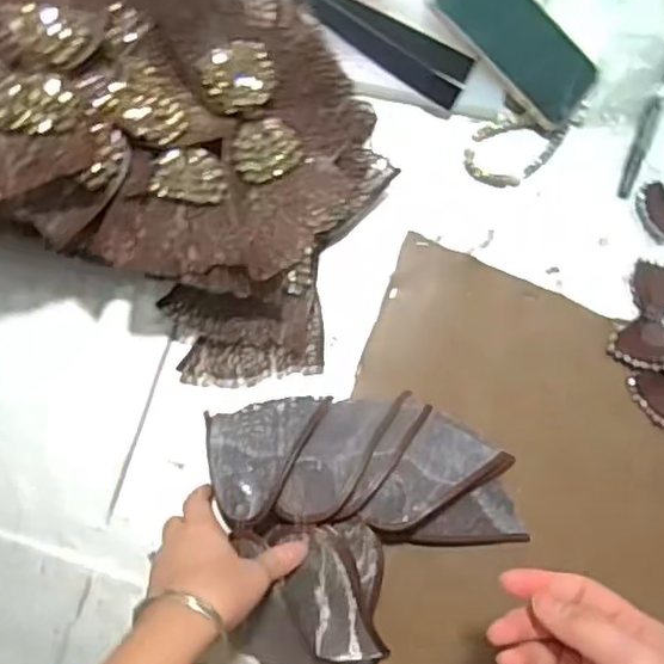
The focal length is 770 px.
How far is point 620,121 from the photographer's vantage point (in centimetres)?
66.2

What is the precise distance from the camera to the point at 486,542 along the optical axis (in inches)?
24.00

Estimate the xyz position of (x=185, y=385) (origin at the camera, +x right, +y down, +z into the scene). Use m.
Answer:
(-0.117, 0.043, 0.620)

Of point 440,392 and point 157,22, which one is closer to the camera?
point 157,22

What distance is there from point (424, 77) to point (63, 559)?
48.9 centimetres

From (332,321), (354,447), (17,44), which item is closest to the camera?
(17,44)

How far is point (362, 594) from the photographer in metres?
0.569

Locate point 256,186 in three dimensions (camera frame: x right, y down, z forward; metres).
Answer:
(-0.055, -0.107, 0.575)

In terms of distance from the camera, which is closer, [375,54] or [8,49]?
[8,49]

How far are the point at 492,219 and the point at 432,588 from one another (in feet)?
1.020

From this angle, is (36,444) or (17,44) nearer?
(17,44)

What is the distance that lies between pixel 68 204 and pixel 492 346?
34.4 centimetres

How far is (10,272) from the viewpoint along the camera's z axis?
0.627m

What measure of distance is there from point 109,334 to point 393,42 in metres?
0.337

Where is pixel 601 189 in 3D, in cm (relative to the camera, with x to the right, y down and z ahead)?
(23.7, -12.5, 66.4)

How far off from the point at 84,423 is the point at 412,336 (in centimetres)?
27.4

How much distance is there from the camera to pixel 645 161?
0.661 m

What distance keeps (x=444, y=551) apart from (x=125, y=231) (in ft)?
1.122

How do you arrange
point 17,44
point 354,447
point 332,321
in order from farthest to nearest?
point 332,321 > point 354,447 > point 17,44

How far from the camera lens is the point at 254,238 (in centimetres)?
56.3

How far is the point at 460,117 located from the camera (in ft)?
2.165

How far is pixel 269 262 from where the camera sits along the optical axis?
0.560m

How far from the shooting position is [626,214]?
0.661m
